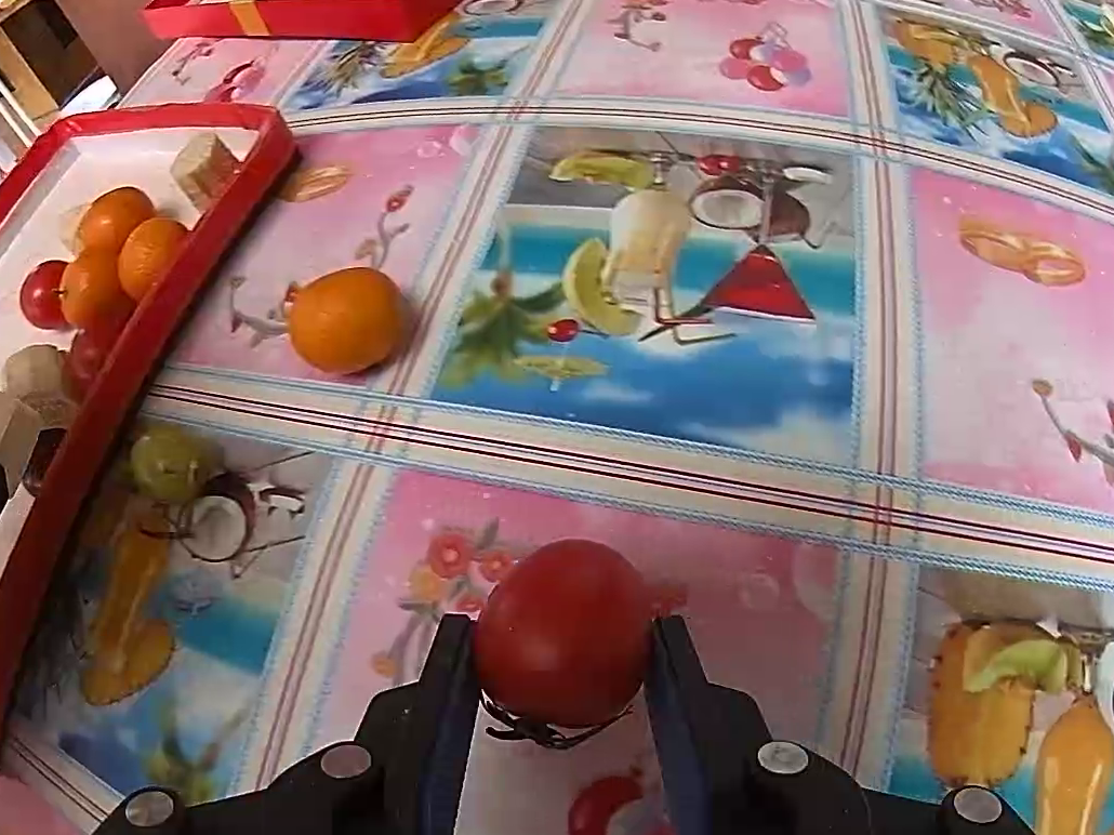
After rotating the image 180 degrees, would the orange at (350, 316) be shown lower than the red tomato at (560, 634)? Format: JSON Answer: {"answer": "yes"}
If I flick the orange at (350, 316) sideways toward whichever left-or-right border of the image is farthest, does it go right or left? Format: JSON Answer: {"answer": "right"}
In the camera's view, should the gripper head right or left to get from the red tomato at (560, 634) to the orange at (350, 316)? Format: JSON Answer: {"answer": "left"}
